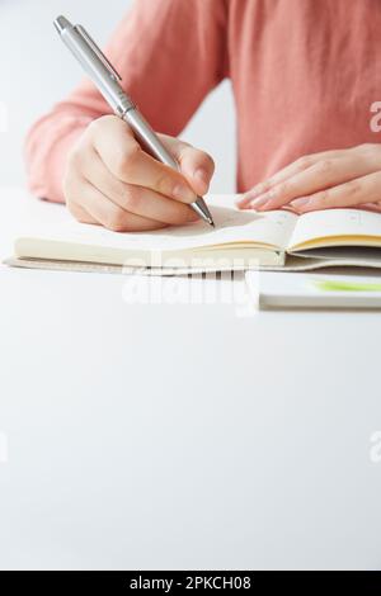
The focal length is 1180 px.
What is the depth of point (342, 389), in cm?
43.8
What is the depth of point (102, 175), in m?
0.605
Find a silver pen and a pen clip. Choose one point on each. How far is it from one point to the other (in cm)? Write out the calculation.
Silver pen: pixel (118, 98), depth: about 61.5 cm
Pen clip: pixel (98, 52), depth: about 62.6 cm
Difference in the image plane: about 2.9 cm
Depth difference = 62.6 - 61.5 = 1.1 cm
Distance = sqrt(difference in the image plane^2 + depth difference^2) = sqrt(2.9^2 + 1.1^2) = 3.1 cm
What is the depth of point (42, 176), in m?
0.748
